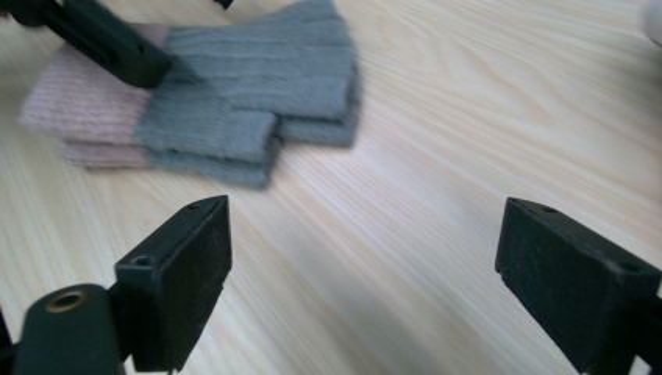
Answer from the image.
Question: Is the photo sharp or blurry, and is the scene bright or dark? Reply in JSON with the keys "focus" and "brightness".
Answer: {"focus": "blurry", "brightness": "bright"}

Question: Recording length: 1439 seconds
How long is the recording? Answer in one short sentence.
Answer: The recording is 1439 seconds long.

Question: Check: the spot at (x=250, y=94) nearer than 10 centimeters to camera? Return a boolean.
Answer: False

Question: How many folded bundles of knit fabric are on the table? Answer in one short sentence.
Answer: There is one folded bundle of knit fabric.

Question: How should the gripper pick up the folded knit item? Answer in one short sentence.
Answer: Grip it gently through all the folded layers so that it doesn't come unfolded.

